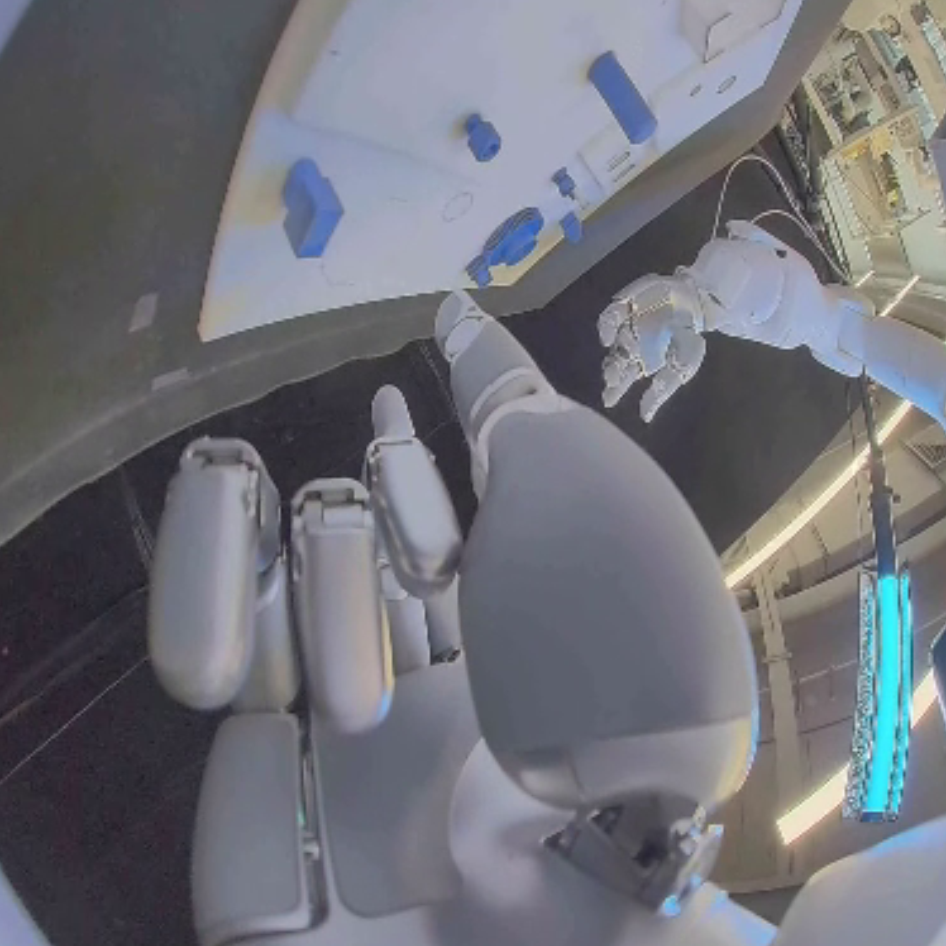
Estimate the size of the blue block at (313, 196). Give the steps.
Real span: about 3.1 cm
Endpoints: (313, 160), (313, 256)
Apparent span = 256 - 160 = 96 px
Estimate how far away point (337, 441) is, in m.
0.816
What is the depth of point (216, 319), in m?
0.135
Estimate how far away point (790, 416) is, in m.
1.066
